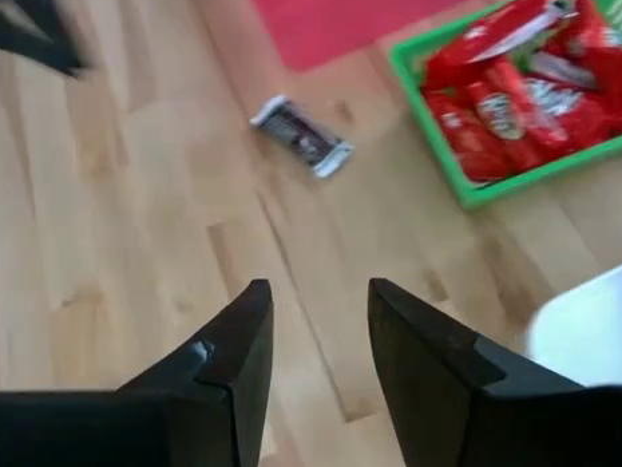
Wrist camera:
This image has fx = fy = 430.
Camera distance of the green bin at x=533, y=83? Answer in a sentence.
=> The green bin at x=533, y=83 has a depth from the camera of 10.4 inches.
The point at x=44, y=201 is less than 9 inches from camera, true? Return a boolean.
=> False
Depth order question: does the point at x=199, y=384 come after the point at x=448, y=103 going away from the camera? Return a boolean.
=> False
